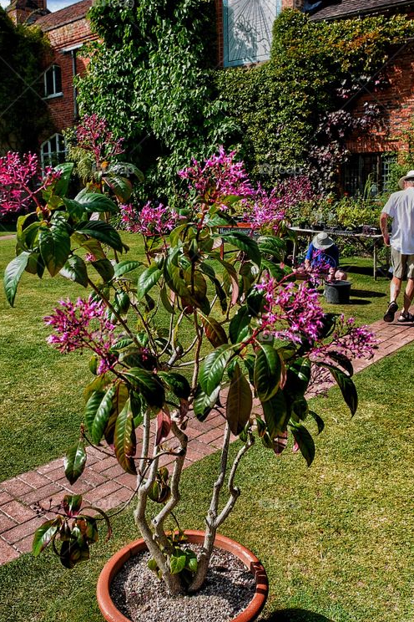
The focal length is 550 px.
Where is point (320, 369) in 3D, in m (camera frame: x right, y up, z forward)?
(0.47, -0.24, 2.26)

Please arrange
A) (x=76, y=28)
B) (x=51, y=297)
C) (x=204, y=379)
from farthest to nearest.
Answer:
(x=76, y=28)
(x=51, y=297)
(x=204, y=379)

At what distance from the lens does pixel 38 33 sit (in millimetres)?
22017

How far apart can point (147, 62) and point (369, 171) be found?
27.0 ft

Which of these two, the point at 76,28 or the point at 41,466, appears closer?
the point at 41,466

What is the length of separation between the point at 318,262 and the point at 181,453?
3.16ft

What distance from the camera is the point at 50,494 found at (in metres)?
3.82

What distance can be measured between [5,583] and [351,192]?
13.3m

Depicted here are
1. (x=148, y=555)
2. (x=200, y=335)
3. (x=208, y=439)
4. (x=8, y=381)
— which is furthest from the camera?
(x=8, y=381)

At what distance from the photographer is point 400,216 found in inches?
288

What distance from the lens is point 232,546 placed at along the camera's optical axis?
2.67m

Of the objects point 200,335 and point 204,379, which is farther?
point 200,335

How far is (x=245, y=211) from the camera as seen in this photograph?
223 cm

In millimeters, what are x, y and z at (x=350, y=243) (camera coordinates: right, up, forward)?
(3450, 1619, 13023)

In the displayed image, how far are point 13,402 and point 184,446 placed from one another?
11.6ft

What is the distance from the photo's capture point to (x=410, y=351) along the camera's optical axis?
6.58 m

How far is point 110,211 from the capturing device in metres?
1.77

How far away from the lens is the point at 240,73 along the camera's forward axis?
1526cm

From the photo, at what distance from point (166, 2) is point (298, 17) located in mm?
4770

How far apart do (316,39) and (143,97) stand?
5966 millimetres

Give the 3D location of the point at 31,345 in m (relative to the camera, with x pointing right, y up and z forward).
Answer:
(-2.22, -0.43, 7.04)

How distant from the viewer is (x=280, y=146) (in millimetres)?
14354

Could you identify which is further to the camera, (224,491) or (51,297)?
(51,297)
